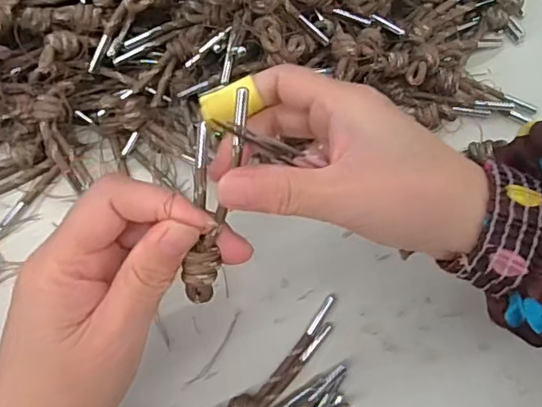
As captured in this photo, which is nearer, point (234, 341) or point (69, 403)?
point (69, 403)

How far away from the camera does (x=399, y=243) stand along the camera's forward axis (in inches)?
8.85

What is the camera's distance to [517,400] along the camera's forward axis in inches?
11.40

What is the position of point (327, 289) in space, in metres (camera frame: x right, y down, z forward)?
(0.034, 0.047, 0.320)

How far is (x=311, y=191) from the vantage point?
218 millimetres

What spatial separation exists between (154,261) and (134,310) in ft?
0.06

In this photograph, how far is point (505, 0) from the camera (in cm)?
32.8

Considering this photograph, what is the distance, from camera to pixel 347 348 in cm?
31.0

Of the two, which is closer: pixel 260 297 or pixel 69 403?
pixel 69 403

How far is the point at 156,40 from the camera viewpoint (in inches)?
13.59

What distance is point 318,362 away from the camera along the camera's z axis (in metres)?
0.31

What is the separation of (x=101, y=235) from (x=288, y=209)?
7.1 cm

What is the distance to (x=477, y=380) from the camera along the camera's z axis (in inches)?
11.58

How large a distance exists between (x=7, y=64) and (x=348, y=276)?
236mm

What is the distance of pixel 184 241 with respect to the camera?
224 millimetres

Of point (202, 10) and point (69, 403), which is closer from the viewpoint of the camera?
point (69, 403)

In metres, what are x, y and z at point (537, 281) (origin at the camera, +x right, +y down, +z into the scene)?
(0.109, 0.032, 0.215)

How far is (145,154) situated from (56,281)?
0.14m

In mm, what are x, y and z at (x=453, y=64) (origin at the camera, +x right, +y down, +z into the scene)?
(118, -89, 329)

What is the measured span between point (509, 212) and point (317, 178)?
79mm

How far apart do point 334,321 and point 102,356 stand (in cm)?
13.3
